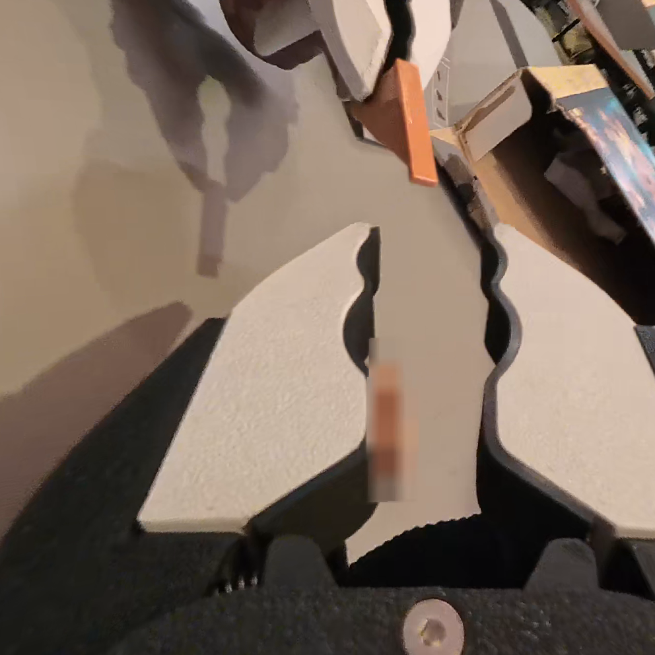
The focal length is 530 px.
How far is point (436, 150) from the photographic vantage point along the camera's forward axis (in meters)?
0.358

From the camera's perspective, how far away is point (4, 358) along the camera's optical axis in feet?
0.571

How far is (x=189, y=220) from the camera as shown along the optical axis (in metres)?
0.229

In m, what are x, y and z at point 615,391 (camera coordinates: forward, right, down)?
(0.076, 0.044, 0.010)

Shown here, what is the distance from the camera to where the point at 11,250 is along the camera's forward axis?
0.186 metres

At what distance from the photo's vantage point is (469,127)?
1.319 ft

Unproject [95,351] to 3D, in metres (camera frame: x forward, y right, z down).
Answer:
(0.189, -0.070, 0.005)

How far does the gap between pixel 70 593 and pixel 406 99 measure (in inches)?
5.47

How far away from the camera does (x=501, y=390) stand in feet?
0.259

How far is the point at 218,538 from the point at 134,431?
0.071ft

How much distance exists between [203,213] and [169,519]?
18.1 centimetres

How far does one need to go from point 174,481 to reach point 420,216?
0.286 m

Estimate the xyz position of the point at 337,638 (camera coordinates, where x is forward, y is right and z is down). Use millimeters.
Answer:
(54, 2, 28)

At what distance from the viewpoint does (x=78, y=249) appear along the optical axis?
0.651 feet

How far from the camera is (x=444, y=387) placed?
0.281 metres

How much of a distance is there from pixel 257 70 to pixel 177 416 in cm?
26.2

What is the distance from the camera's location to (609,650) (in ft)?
0.160
